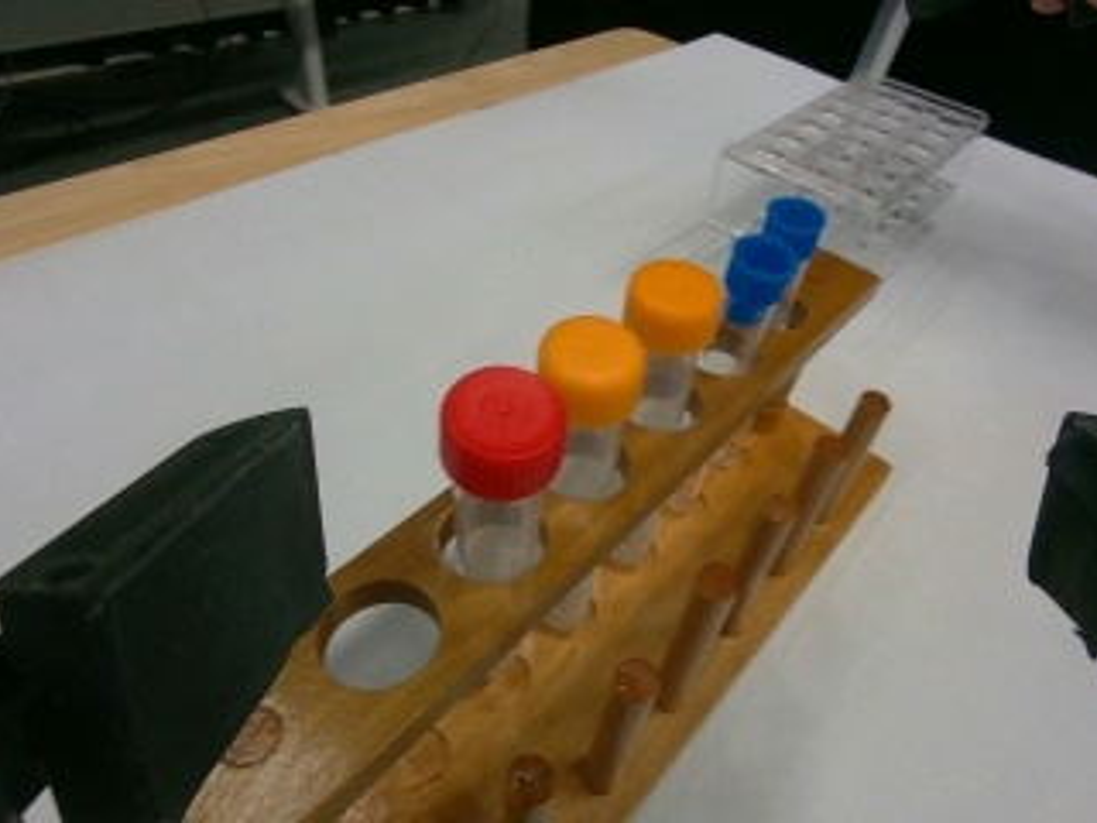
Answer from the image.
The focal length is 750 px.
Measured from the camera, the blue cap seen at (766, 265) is 19 cm away.
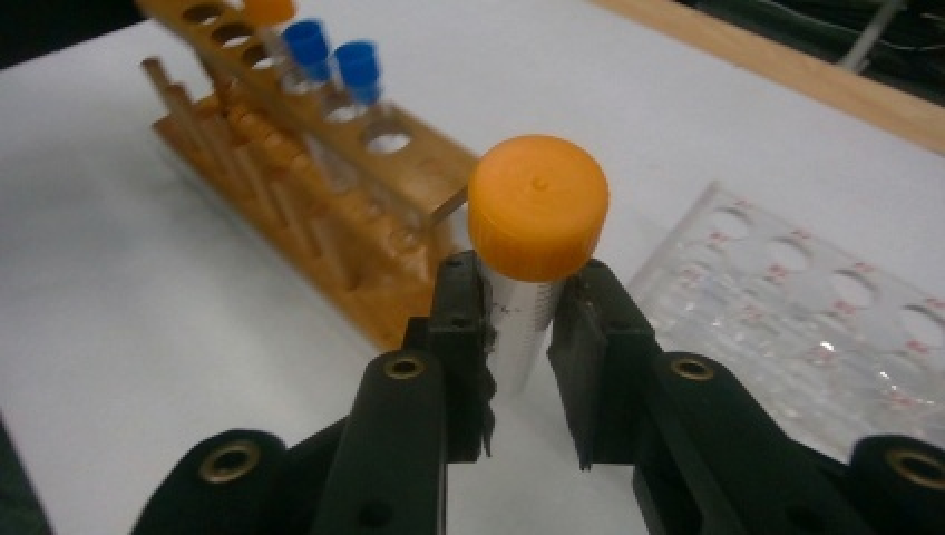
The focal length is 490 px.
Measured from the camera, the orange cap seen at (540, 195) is 7 cm away.
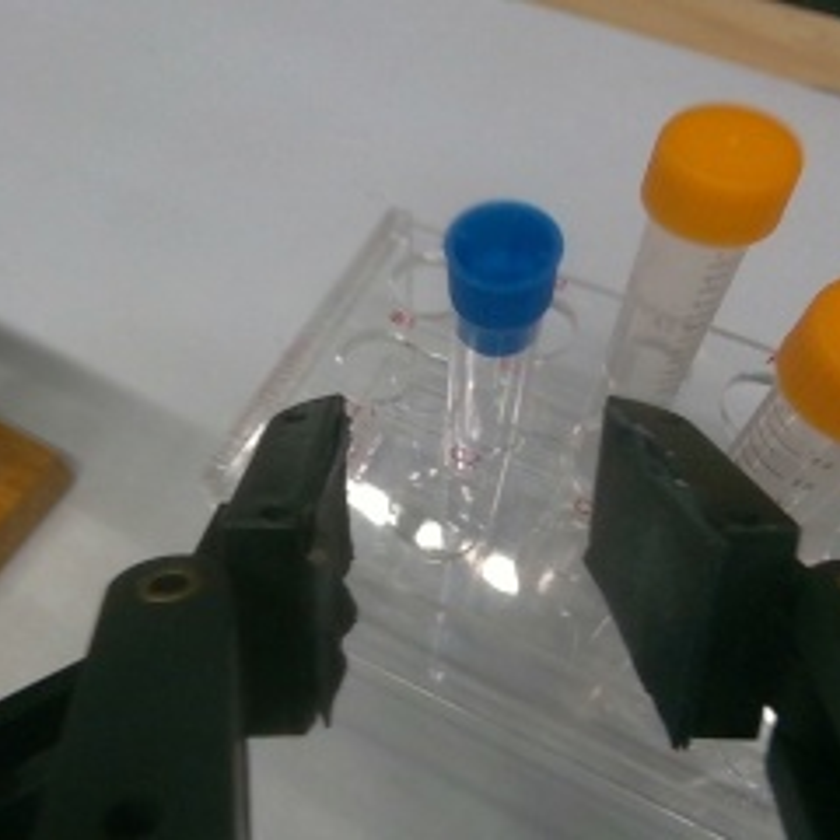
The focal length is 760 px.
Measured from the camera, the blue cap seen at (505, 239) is 11 cm away.
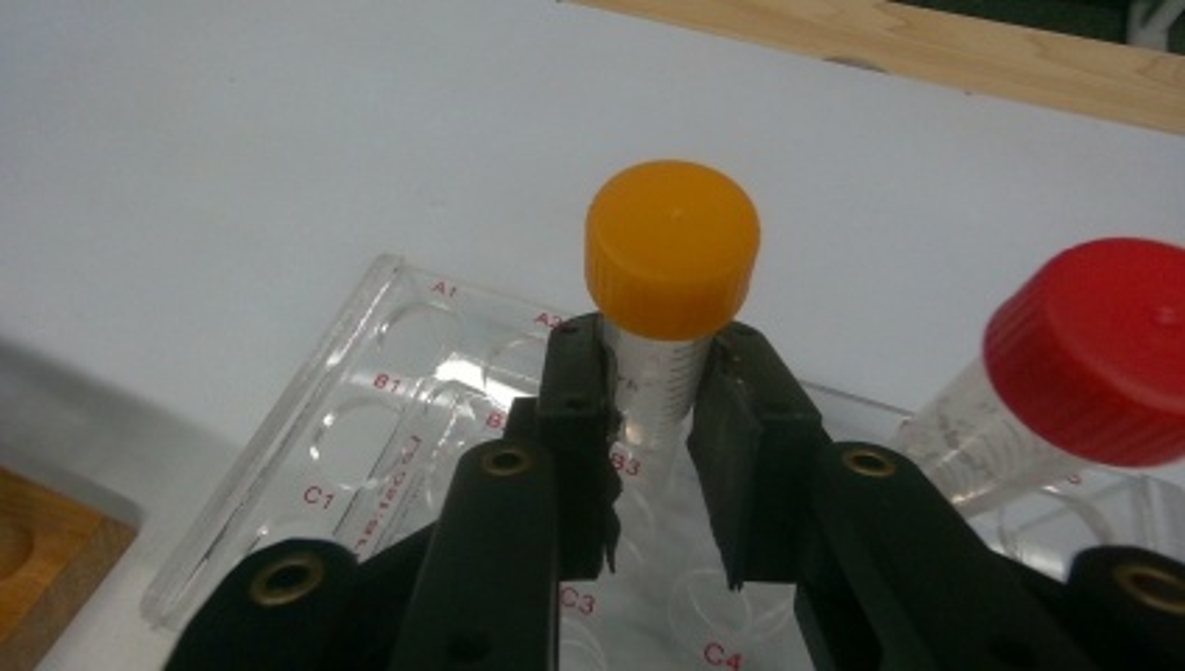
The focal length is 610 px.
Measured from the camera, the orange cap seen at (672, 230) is 6 cm away.
